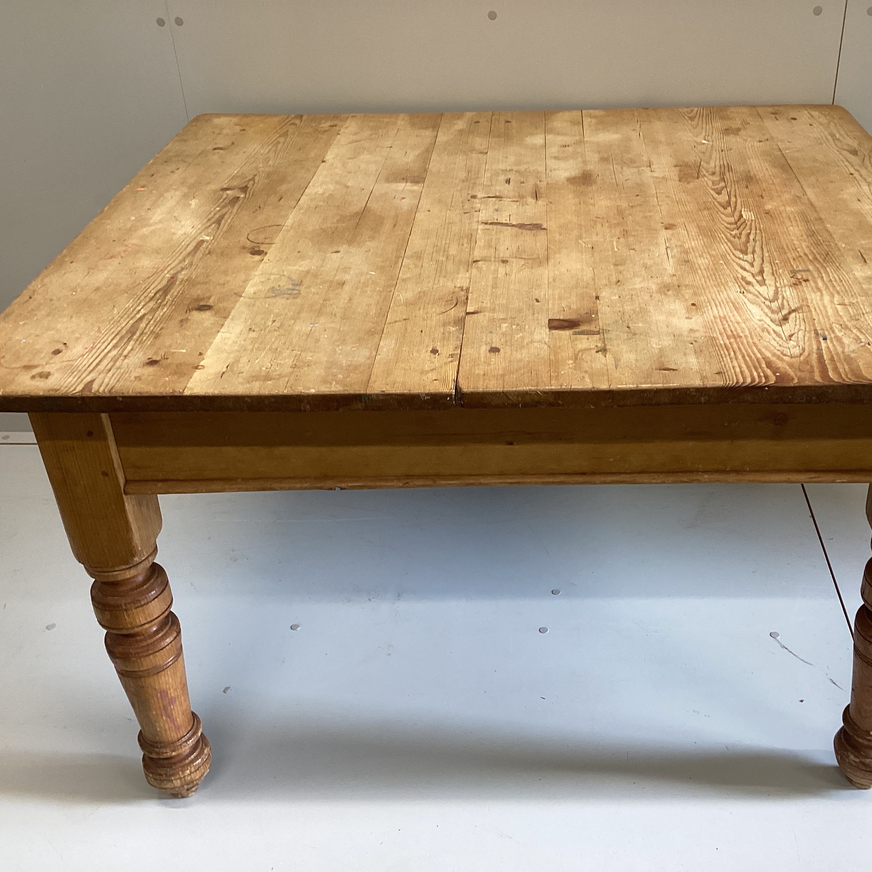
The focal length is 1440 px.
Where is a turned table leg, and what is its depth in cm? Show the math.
Pixel: (127, 592)
Endpoints: (68, 414), (190, 794)
Span in pixels = √((190 − 68)² + (794 − 414)²) = 399 px
True span ≈ 47.0 cm
Depth = focal length × true span / span in pixels = 1440 × 47.0 / 399 = 169.6 cm
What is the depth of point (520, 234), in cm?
179.1
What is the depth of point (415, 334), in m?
1.566
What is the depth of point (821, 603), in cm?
215.5
